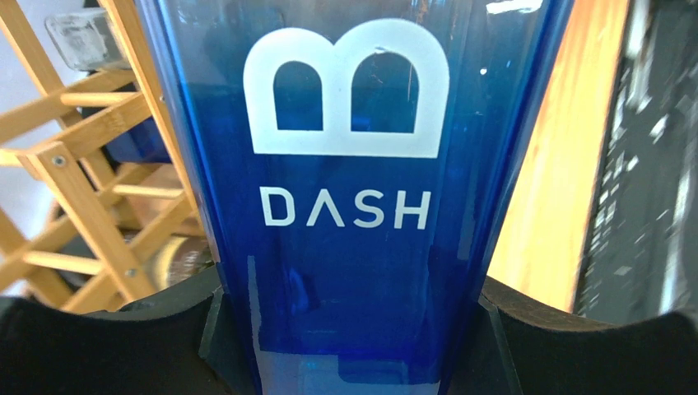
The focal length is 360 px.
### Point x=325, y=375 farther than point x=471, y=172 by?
2.9 cm

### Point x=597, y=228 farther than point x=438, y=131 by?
28.3 cm

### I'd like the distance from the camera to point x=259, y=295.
8.1 cm

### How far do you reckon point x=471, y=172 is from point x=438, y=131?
1.0 cm

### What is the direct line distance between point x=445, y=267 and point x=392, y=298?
1.4 cm

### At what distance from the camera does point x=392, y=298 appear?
8.0 cm

